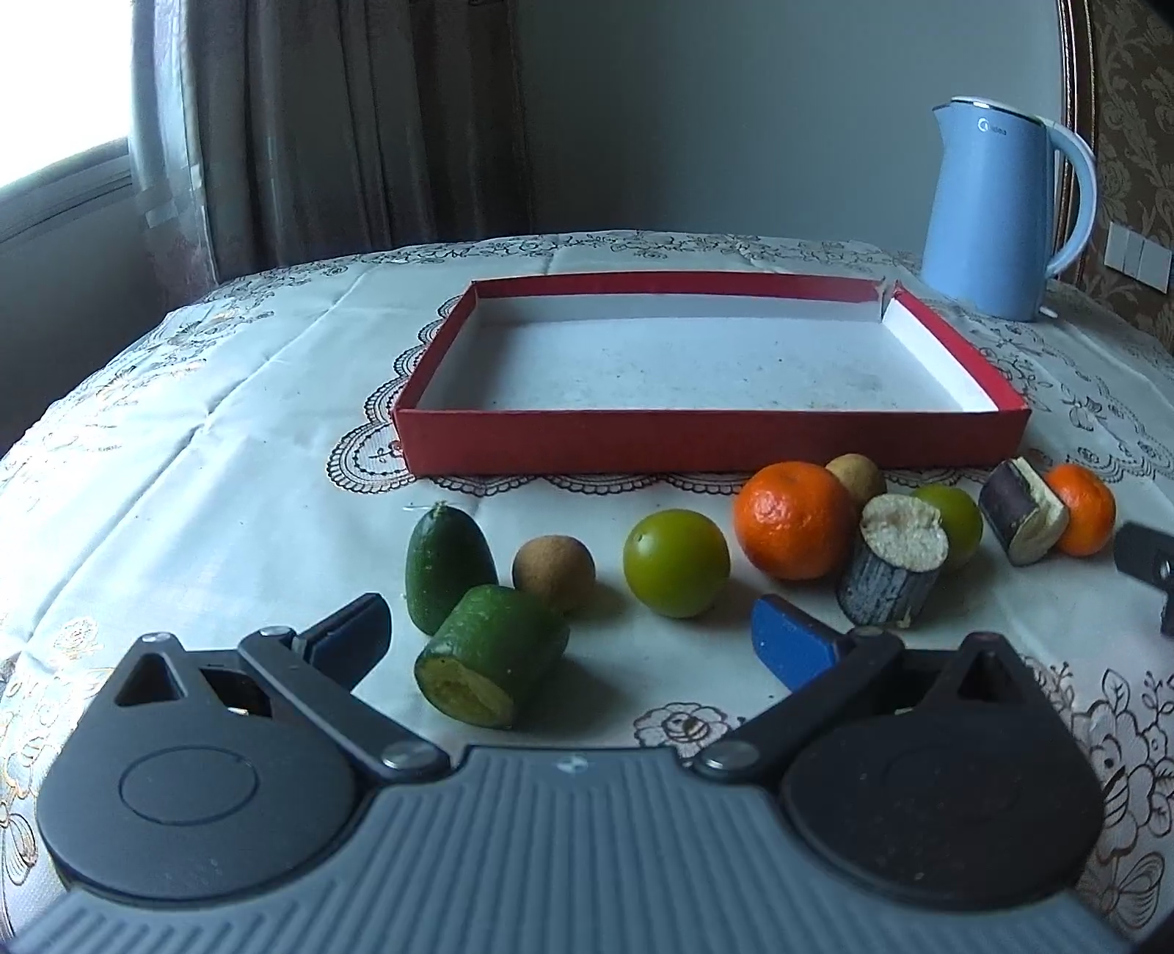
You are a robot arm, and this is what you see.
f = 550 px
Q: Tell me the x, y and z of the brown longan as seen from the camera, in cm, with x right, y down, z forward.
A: [-0.6, 3.3, 16.7]
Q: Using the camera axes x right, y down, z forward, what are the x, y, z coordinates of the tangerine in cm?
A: [7.1, 1.6, 16.4]
